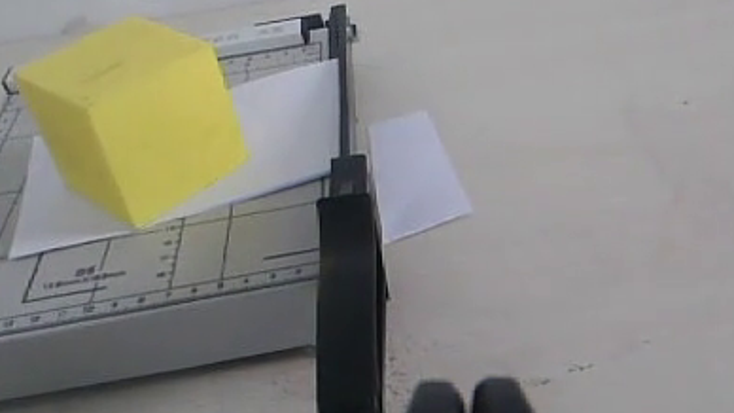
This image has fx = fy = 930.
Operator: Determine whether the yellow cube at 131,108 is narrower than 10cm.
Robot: yes
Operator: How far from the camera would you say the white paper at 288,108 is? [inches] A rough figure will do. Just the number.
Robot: 18
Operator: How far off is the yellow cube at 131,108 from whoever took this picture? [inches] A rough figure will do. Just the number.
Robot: 15
